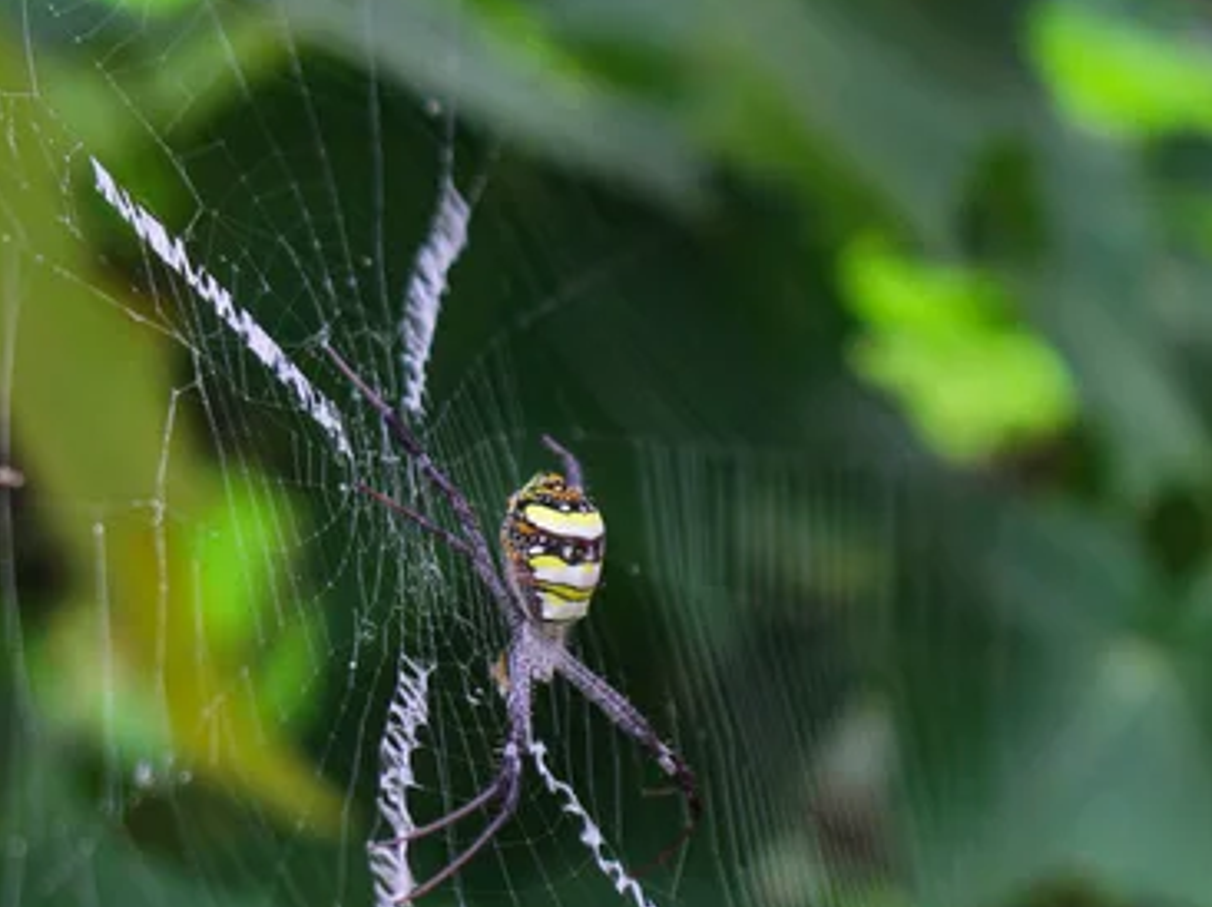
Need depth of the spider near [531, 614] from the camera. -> ~200 millimetres
